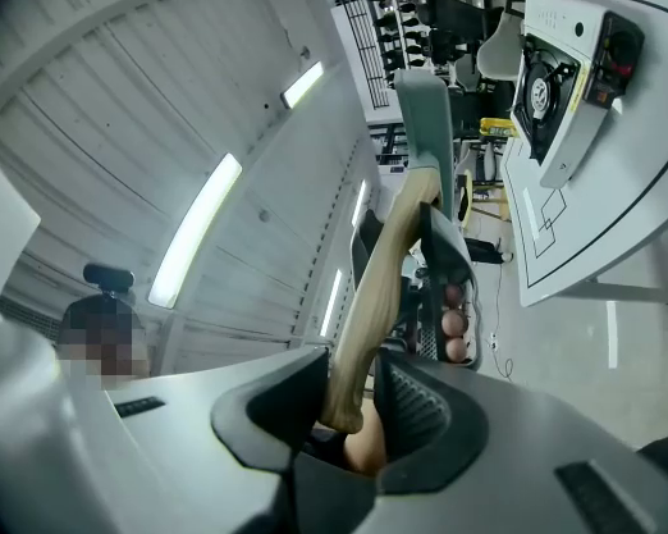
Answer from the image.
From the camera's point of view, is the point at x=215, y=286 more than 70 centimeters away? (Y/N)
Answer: Y
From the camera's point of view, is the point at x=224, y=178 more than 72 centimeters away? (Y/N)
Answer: Y
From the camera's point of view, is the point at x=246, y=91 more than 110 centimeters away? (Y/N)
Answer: Y
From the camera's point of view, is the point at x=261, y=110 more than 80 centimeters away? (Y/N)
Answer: Y
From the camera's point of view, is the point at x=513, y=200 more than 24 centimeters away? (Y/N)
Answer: Y
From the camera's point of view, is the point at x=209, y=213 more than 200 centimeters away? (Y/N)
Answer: N
